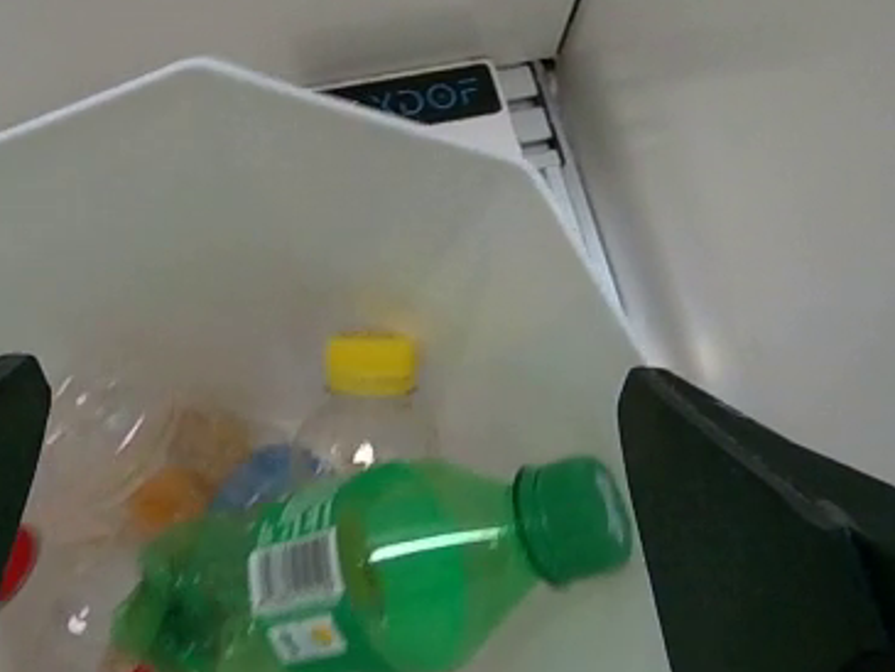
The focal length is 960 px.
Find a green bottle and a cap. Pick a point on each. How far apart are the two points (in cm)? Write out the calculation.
Green bottle: at (378, 575), depth ~ 25.4 cm
Cap: at (575, 518), depth ~ 24.3 cm
Gap across the image ~ 5.3 cm
Depth gap = 25.4 - 24.3 = 1.1 cm
Total distance = sqrt(gap across the image**2 + depth gap**2) = sqrt(5.3**2 + 1.1**2) = 5.4 cm
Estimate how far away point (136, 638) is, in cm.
31.1
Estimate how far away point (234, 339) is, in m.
0.390
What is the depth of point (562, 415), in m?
0.271
